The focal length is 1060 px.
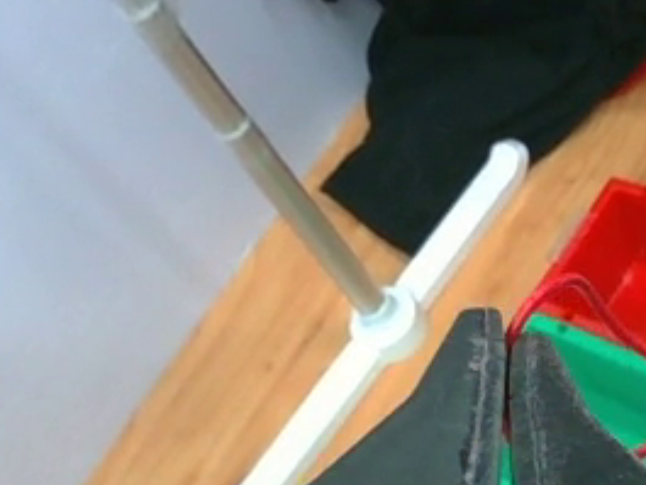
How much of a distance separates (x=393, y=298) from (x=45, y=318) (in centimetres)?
26.5

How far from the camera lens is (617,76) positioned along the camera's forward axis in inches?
33.60

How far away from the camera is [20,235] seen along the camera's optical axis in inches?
32.26

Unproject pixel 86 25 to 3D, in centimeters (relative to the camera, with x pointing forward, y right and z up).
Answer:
(81.0, -16.9, 16.0)

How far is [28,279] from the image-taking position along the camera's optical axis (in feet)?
2.736

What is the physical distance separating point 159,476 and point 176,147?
26.6cm

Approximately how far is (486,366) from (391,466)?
0.103 ft

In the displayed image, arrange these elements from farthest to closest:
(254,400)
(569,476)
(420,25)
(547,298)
(420,25) → (254,400) → (547,298) → (569,476)

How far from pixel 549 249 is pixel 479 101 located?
0.152 metres

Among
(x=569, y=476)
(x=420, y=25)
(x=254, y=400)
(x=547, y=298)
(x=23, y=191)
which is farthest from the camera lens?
(x=420, y=25)

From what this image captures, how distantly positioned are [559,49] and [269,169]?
1.040 ft

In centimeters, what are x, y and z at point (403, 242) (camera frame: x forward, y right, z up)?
(89.2, 7.0, 0.0)

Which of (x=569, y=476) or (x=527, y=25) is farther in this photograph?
(x=527, y=25)

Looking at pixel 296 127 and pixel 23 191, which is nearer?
pixel 23 191

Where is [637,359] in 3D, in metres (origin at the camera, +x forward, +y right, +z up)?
(0.648, 0.199, -0.075)

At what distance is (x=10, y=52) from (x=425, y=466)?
73.5 cm

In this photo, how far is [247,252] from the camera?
3.222 ft

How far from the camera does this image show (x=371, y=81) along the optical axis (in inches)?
39.85

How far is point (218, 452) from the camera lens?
870 mm

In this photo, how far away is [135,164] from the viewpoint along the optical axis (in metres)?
0.872

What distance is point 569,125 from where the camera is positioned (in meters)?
0.873

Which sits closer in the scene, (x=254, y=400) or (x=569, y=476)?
(x=569, y=476)

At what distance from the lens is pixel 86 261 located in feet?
2.835
